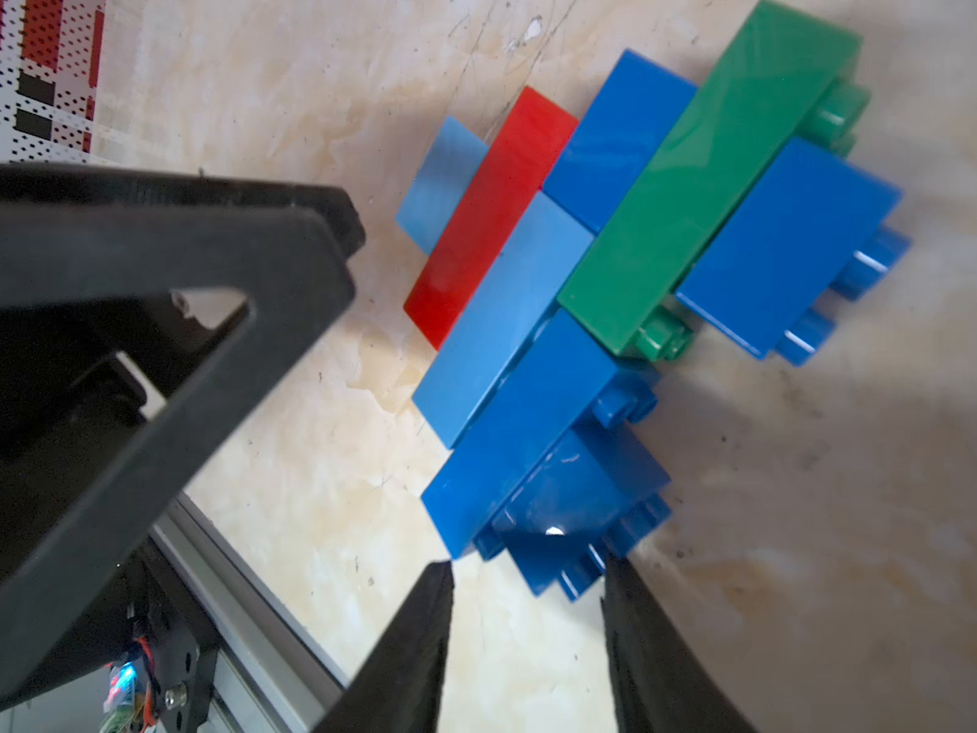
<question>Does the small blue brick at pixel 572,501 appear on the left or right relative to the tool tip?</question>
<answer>I'm going with right.</answer>
